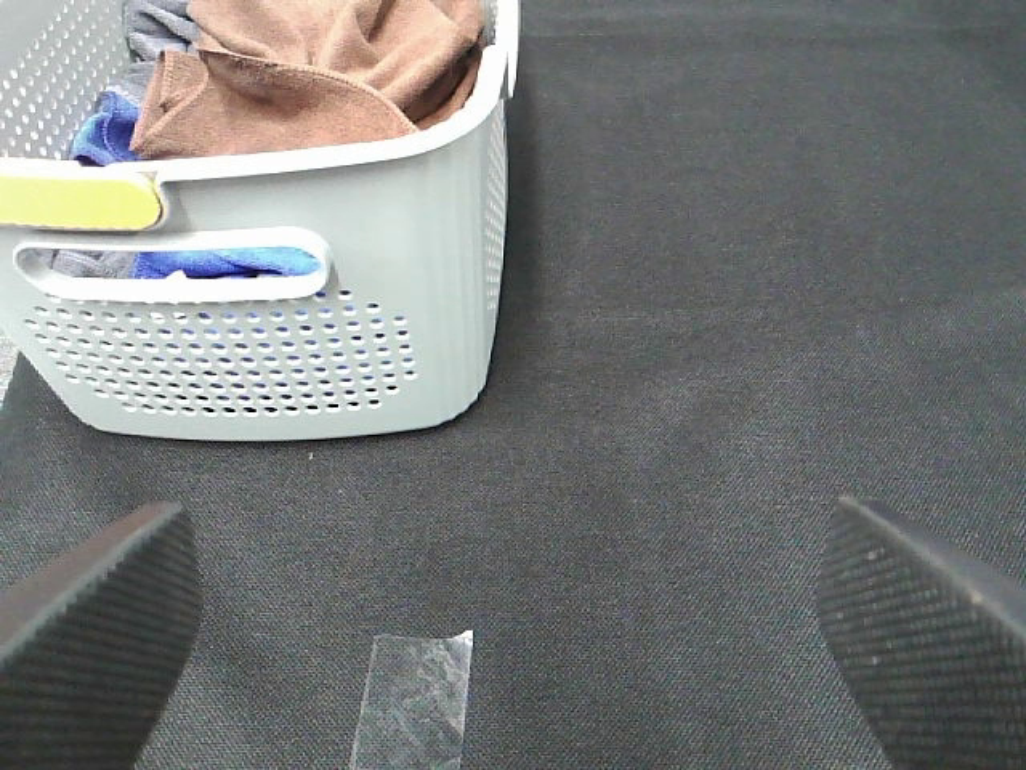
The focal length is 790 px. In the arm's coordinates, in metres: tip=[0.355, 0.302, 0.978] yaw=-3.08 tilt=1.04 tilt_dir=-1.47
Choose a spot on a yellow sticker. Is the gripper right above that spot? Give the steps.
Yellow sticker: at (79, 198)
Where the gripper would land: below the image
Error right in the image: about -0.149 m
Error up in the image: about 0.161 m
Image right, in the arm's axes = (cos(yaw), sin(yaw)) = (cos(-3.08), sin(-3.08)) = (-0.998, -0.062)
Image up, in the arm's axes = (-sin(yaw), cos(yaw)) = (0.062, -0.998)
Move = error right * image right + error up * image up = -0.149 * (-0.998, -0.062) + 0.161 * (0.062, -0.998) = (0.159, -0.151) m
Target = tip + move = (0.355, 0.302) + (0.159, -0.151) = (0.514, 0.151) m
Distance to move = sqrt(0.159^2 + (-0.151)^2) = 0.219 m
Lined up (within 0.02 m)? 0.219 >= 0.02, so no
